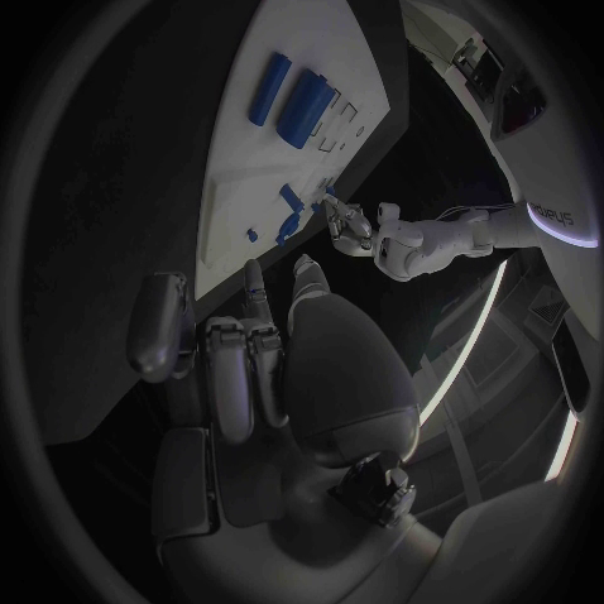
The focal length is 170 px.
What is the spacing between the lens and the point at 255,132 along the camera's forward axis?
5.09 inches

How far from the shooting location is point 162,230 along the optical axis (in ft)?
0.425

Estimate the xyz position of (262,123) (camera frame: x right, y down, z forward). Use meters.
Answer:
(-0.033, -0.121, 0.110)

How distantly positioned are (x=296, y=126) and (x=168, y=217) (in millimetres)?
142

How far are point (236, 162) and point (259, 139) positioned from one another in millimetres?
30

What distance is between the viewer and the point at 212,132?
0.102 metres

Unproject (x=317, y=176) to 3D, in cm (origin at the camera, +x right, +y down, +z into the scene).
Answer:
(3.3, -20.2, 30.4)

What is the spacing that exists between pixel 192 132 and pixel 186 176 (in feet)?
0.115

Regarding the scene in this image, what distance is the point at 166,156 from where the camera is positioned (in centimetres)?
8.5

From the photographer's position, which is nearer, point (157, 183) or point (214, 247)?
point (157, 183)

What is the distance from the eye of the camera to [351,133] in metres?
0.244

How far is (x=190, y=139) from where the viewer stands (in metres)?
0.092

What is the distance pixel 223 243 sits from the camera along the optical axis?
0.679 ft

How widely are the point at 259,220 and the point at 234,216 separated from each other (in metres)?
0.066

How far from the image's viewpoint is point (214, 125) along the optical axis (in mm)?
99

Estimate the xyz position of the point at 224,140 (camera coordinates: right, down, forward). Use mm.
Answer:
(-66, -112, 112)

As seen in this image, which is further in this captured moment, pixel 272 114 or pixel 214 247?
pixel 214 247

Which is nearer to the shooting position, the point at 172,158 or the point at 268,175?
the point at 172,158

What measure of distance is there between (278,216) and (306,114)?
0.197m

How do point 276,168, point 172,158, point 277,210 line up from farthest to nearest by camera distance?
point 277,210
point 276,168
point 172,158

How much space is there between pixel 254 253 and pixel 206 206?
22.0 centimetres

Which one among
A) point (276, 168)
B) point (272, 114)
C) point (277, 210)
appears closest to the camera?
point (272, 114)

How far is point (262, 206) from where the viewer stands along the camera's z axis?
0.726 feet
